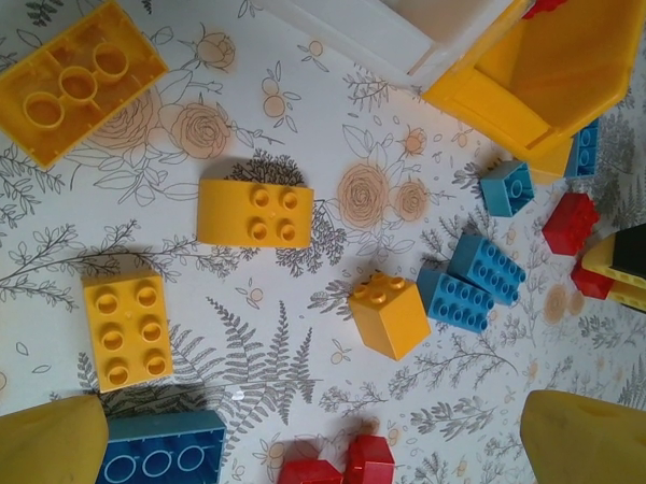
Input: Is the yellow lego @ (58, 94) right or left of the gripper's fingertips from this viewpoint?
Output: left
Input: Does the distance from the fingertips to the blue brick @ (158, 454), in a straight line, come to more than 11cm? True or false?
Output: True.
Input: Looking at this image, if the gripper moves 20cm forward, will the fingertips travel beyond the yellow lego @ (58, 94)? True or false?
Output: True.
